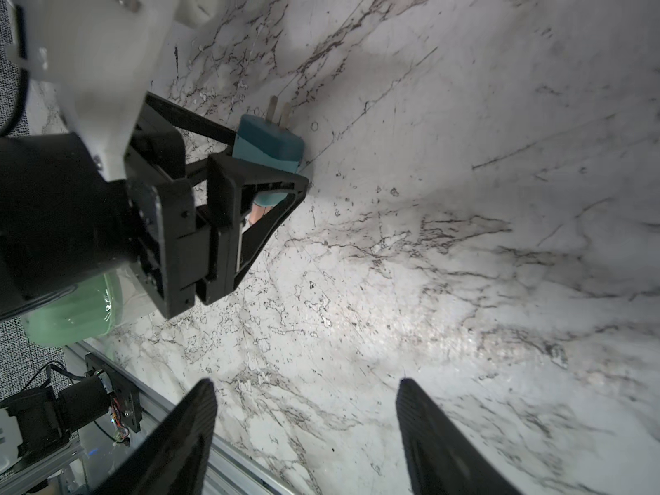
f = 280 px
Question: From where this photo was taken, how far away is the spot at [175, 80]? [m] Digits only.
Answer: 0.245

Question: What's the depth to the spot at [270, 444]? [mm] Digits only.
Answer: 251

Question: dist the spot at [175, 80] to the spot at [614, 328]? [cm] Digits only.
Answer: 33.7

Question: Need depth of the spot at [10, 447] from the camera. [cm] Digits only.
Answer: 32.6

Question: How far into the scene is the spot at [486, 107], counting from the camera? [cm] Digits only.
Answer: 13.1

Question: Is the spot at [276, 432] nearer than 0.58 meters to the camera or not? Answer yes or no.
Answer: Yes.

